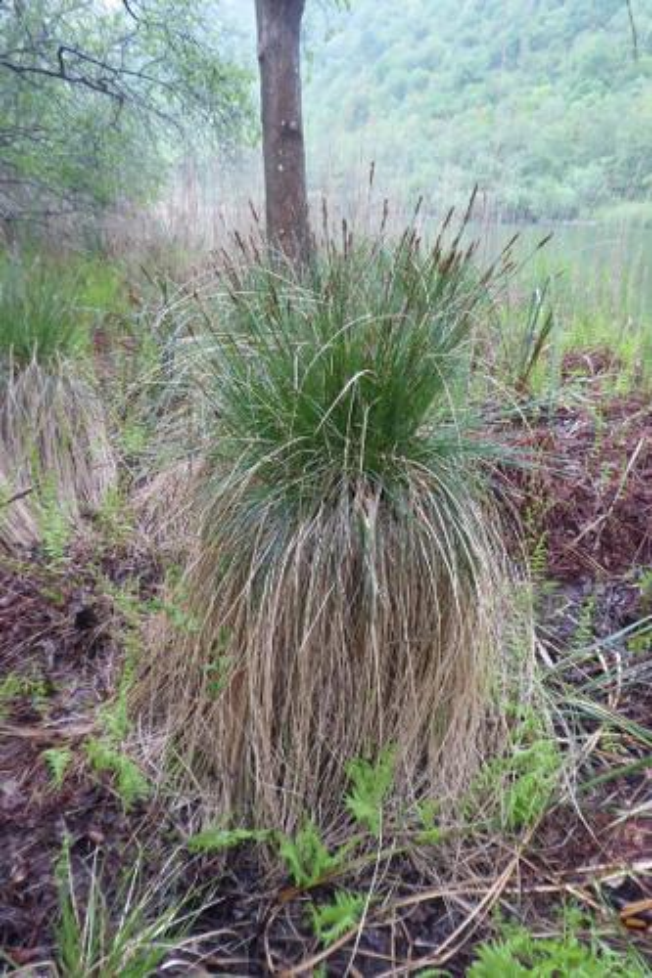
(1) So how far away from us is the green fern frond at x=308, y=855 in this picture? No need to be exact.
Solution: 1.8 m
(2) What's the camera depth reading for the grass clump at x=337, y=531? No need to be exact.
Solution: 1.9 m
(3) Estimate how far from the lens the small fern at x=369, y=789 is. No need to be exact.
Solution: 1.8 m
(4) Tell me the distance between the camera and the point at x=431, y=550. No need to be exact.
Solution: 1.9 m
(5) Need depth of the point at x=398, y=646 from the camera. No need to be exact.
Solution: 2.0 m
